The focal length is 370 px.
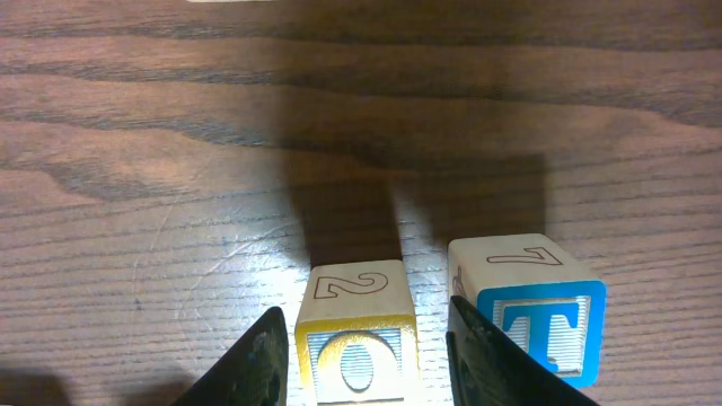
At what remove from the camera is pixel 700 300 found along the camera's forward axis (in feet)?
0.38

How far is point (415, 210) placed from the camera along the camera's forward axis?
0.362 feet

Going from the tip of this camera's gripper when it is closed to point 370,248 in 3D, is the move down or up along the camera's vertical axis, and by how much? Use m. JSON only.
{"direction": "up", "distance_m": 0.020}

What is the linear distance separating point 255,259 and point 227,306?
0.02 metres

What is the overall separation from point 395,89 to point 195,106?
5.7 centimetres

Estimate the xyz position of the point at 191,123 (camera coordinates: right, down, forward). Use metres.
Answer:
(-0.048, -0.022, 0.105)

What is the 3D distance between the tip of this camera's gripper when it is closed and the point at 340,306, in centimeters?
1.2

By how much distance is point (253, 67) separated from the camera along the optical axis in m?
0.10

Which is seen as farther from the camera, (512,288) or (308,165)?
(308,165)

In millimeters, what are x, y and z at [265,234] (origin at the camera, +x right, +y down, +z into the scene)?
(-28, 10, 113)

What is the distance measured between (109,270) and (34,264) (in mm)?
25

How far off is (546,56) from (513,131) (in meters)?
0.02

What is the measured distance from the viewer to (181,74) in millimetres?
101

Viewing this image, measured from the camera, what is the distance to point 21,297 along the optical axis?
0.12m

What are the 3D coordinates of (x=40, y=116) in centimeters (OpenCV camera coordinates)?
(-9.2, -2.4, 10.5)

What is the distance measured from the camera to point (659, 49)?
0.319 ft

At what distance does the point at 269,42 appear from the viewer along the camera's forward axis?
0.10m

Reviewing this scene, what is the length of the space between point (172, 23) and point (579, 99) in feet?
0.37

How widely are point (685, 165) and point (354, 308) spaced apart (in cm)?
10.4

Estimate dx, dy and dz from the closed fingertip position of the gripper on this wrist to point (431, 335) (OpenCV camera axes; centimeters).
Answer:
(2.5, 1.0, 2.7)

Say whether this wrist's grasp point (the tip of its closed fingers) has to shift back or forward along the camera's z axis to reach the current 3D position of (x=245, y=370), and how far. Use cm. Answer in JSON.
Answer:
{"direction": "back", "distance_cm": 3.0}

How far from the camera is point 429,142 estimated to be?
0.344 ft

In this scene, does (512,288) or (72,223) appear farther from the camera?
(72,223)

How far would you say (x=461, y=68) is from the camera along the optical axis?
0.10m
